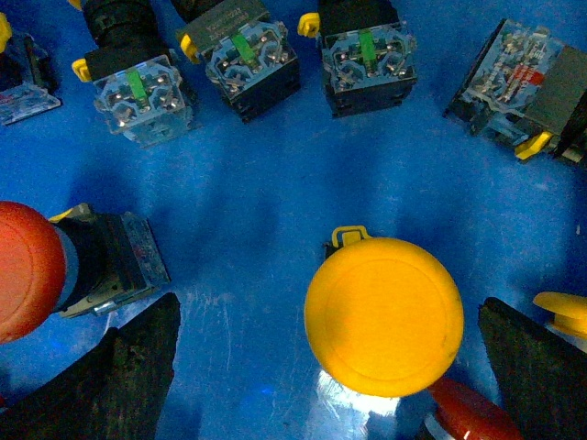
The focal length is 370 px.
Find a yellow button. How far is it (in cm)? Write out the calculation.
Location: (383, 311)
Edges: (304, 317), (462, 317)
Apparent size = 462 - 304 = 158 px
Physical size ≈ 3.7 cm
Distance from the camera = focal length × physical size / apparent size = 370 × 3.7 / 158 = 8.7 cm
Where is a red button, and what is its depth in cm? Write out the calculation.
Location: (31, 251)
Edges: (33, 210), (33, 330)
Apparent size = 330 - 210 = 120 px
Physical size ≈ 3.2 cm
Distance from the camera = focal length × physical size / apparent size = 370 × 3.2 / 120 = 9.9 cm
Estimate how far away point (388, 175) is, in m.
0.165
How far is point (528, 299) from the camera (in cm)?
15.4
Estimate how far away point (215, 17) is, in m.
0.145
